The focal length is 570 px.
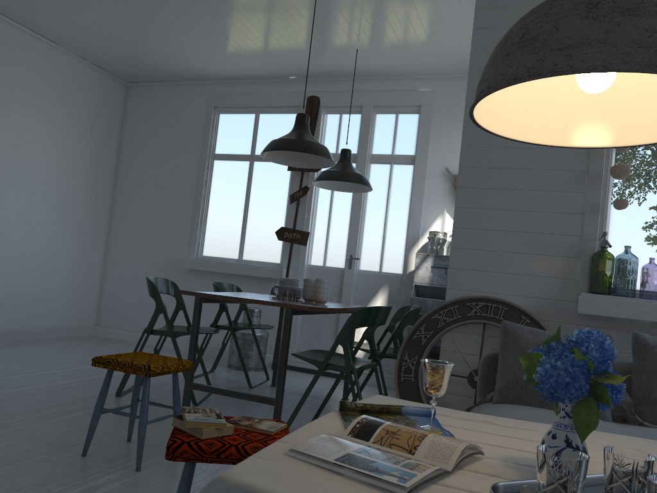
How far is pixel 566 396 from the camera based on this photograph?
1.25m

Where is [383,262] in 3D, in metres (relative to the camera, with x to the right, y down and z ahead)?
(0.65, 0.07, 6.78)

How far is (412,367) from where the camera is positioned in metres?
4.01

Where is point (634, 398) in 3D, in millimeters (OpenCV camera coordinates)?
(1694, 785, 3146)

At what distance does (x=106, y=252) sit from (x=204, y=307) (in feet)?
5.98

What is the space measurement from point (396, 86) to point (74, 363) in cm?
475

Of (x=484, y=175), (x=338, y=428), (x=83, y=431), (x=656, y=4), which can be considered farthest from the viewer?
(x=484, y=175)

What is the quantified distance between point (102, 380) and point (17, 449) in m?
2.06

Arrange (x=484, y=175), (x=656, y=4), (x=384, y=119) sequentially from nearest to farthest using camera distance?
1. (x=656, y=4)
2. (x=484, y=175)
3. (x=384, y=119)

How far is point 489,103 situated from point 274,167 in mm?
5941

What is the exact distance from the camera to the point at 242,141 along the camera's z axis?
7594 millimetres

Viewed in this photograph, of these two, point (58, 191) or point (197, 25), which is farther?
point (58, 191)

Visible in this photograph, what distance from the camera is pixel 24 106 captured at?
6.72 m

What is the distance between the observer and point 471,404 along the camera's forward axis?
157 inches

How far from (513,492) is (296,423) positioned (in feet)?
11.1

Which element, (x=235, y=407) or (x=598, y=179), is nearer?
(x=598, y=179)

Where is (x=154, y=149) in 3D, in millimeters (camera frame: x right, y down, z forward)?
(-2454, -1515, 8013)

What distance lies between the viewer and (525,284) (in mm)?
3923

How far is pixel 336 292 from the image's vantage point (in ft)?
22.8

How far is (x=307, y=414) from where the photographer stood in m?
4.74

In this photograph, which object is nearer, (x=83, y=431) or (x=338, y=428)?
(x=338, y=428)

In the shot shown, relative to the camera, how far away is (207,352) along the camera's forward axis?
292 inches

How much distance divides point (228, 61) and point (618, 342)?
5.42 meters
